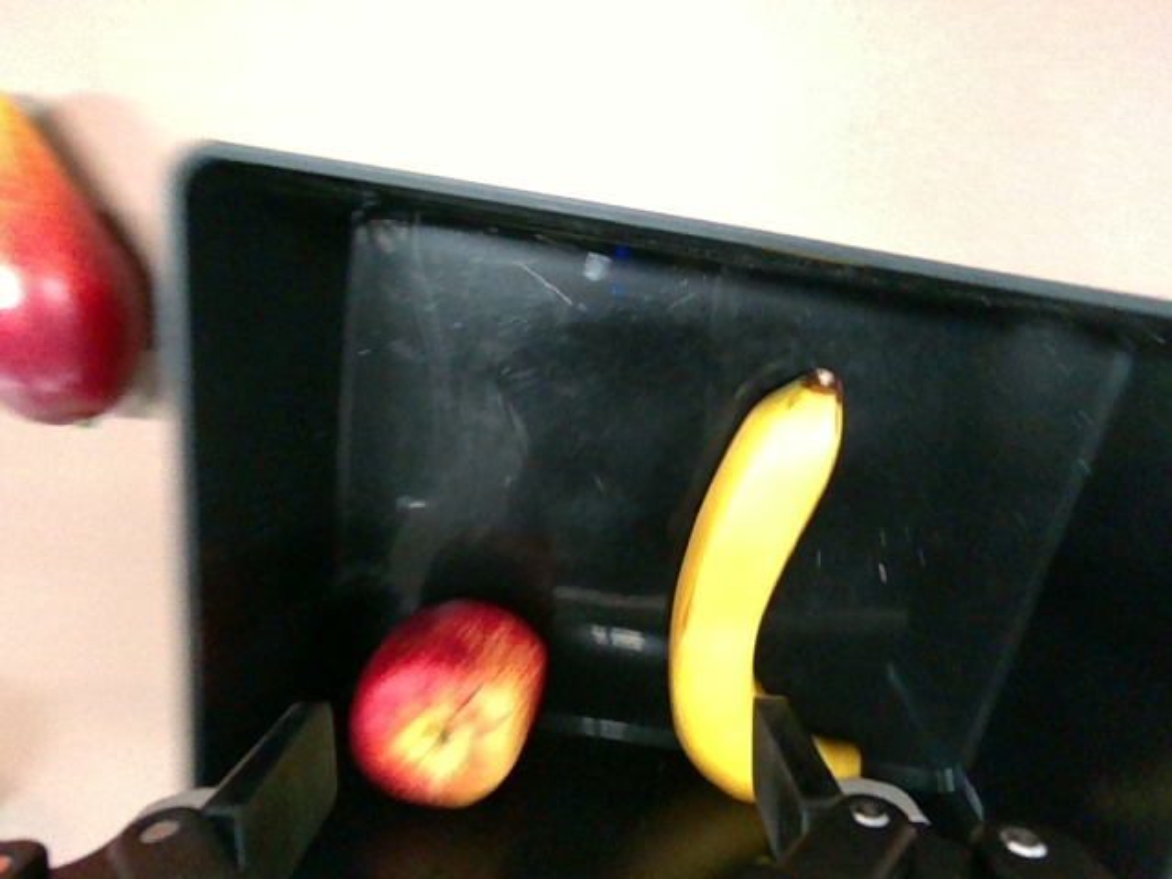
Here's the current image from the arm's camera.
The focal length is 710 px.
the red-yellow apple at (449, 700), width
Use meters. 0.067 meters.
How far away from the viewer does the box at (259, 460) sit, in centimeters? 23.3 centimeters.
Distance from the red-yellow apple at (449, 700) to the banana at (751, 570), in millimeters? 123 millimeters.
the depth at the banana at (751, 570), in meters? 0.273 meters.
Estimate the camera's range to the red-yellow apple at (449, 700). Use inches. 10.2 inches.
